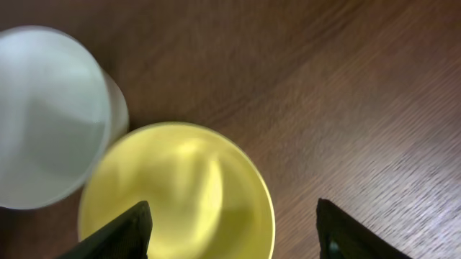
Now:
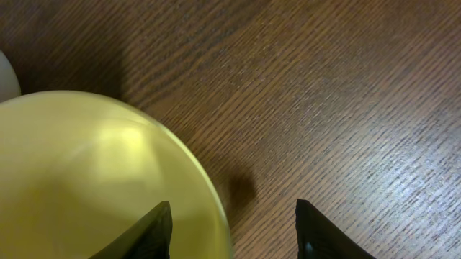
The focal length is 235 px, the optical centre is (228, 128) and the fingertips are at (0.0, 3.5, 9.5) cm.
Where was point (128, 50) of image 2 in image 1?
[201, 93]
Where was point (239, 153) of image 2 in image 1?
[273, 168]
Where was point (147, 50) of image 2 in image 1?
[214, 93]
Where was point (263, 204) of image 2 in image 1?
[287, 204]
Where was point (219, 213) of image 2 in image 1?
[269, 210]
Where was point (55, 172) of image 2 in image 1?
[148, 171]
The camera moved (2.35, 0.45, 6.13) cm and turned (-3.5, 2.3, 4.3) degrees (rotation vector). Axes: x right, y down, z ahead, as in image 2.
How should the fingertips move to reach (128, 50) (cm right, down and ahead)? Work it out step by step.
In image 1: (201, 93)
Lens distortion: small
Corrected for the turn = (201, 93) rotated by (3.5, -2.3, -4.3) degrees = (188, 80)
Disparity in x = 188 - 128 = 60 px
Pixels from centre = 188 - 228 = -40 px
Depth = (focal length * move right - pixels from centre * move ahead) / disparity = (235 * 2.35 - (-40) * 6.13) / 60 = (552.25 - (-245.2)) / 60 = 797.45 / 60 = 13.3 cm
Right of the camera = (x - centre x) * depth / focal length = (128 - 228) * 13.3 / 235 = -5.7 cm
Down from the camera = (y - centre y) * depth / focal length = (50 - 128) * 13.3 / 235 = -4.4 cm
Offset = (right, down, depth) - fingertips = (-5.7, -4.4, 13.3) - (0.0, 3.5, 9.5) = (-5.7, -7.9, 3.8) cm
Between the fingers? no
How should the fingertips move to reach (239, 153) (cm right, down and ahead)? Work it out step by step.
In image 1: (273, 168)
Lens distortion: small
Corrected for the turn = (273, 168) rotated by (3.5, -2.3, -4.3) degrees = (265, 150)
Disparity in x = 265 - 239 = 26 px
Pixels from centre = 265 - 228 = 37 px
Depth = (focal length * move right - pixels from centre * move ahead) / disparity = (235 * 2.35 - 37 * 6.13) / 26 = (552.25 - 226.81) / 26 = 325.44 / 26 = 12.5 cm
Right of the camera = (x - centre x) * depth / focal length = (239 - 228) * 12.5 / 235 = 0.6 cm
Down from the camera = (y - centre y) * depth / focal length = (153 - 128) * 12.5 / 235 = 1.3 cm
Offset = (right, down, depth) - fingertips = (0.6, 1.3, 12.5) - (0.0, 3.5, 9.5) = (0.6, -2.2, 3.0) cm
Between the fingers? no
